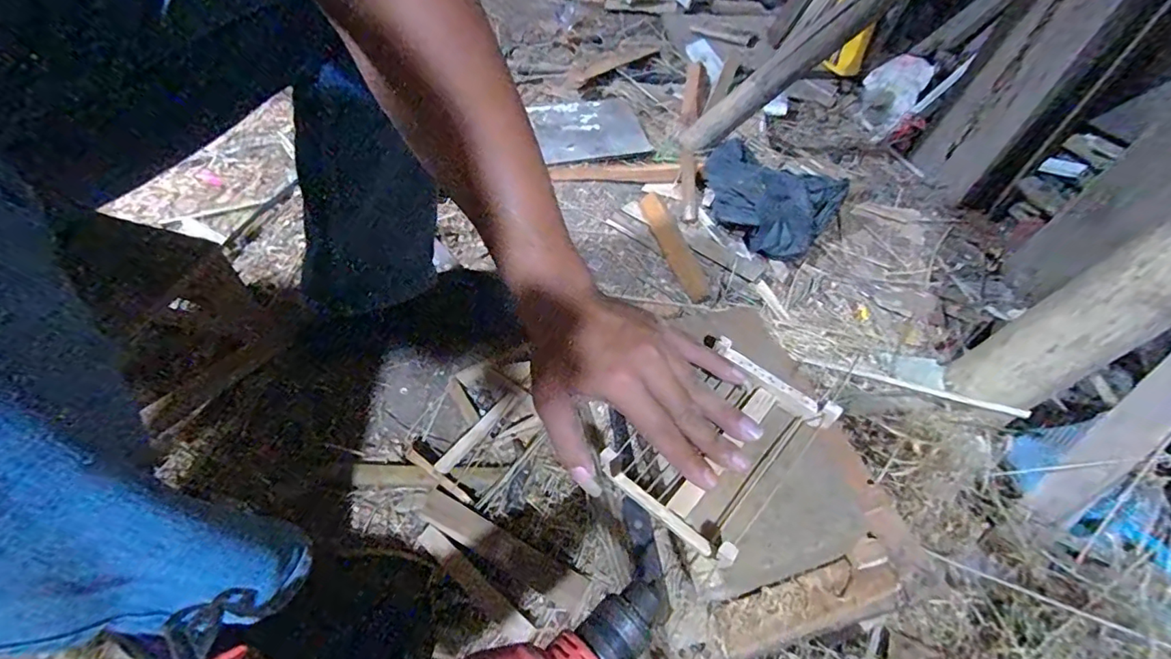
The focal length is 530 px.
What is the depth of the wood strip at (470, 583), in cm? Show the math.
Opposite edges: (421, 532), (528, 640)
Actual size ~ 13.8 cm
Size in the image = sqrt((528 - 421)**2 + (640 - 532)**2) = 152 px
Depth = focal length * actual size / size in the image = 530 * 13.8 / 152 = 48.1 cm
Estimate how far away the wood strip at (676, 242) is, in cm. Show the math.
Opposite edges: (644, 194), (705, 300)
Actual size ~ 18.8 cm
Size in the image = sqrt((705 - 644)**2 + (300 - 194)**2) = 122 px
Depth = focal length * actual size / size in the image = 530 * 18.8 / 122 = 81.7 cm
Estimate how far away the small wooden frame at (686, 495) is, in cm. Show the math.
Opposite edges: (765, 368), (654, 520)
Actual size ~ 12.7 cm
Size in the image = sqrt((765 - 654)**2 + (520 - 368)**2) = 188 px
Depth = focal length * actual size / size in the image = 530 * 12.7 / 188 = 35.8 cm
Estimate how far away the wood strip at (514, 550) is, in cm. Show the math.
Opposite edges: (424, 504), (583, 599)
Actual size ~ 17.2 cm
Size in the image = sqrt((583 - 424)**2 + (599 - 504)**2) = 185 px
Depth = focal length * actual size / size in the image = 530 * 17.2 / 185 = 49.3 cm
